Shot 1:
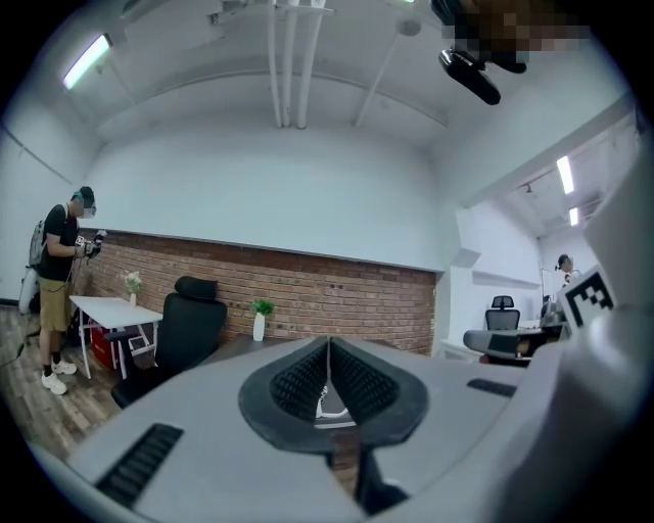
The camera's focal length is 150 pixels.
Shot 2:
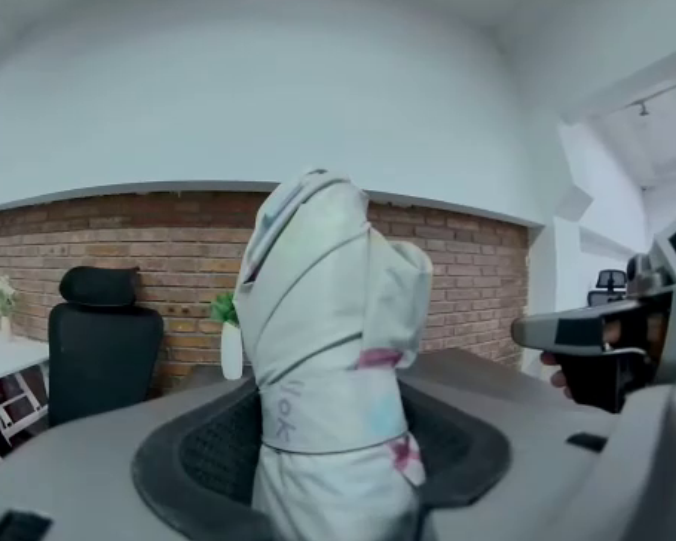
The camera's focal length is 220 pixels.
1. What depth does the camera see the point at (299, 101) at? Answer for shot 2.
0.74 m
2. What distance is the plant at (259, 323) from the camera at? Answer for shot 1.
0.99 m
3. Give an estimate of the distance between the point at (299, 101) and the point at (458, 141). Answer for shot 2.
0.75 m
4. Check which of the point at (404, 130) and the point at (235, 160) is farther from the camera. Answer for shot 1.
the point at (404, 130)
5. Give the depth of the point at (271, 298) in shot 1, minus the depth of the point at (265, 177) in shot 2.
0.44 m
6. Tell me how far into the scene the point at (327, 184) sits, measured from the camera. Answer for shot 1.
1.28 m
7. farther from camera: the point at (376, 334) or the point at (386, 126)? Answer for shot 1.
the point at (386, 126)
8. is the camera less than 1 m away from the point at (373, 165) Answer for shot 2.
yes
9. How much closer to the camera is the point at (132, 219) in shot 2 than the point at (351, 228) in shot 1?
0.54 m
